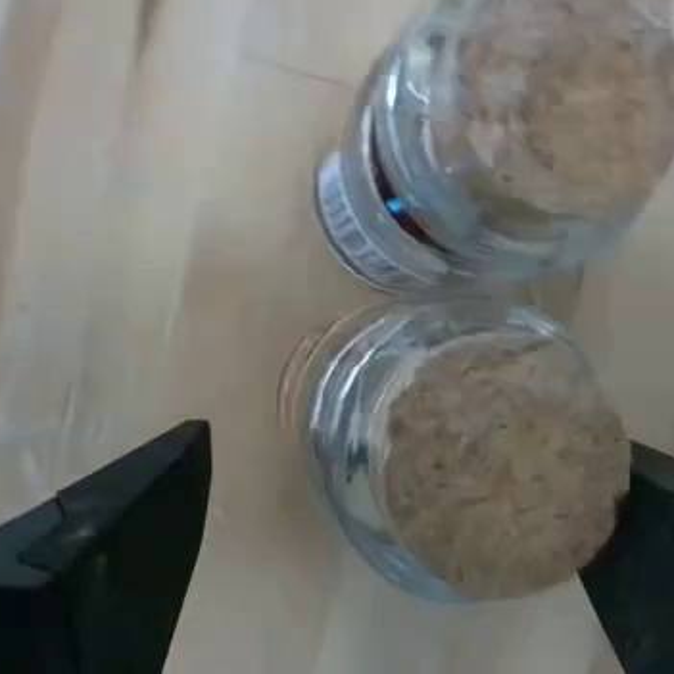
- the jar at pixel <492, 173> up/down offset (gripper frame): 0.048 metres up
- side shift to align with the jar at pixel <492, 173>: 0.011 metres right
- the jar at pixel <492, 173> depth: 0.071 metres
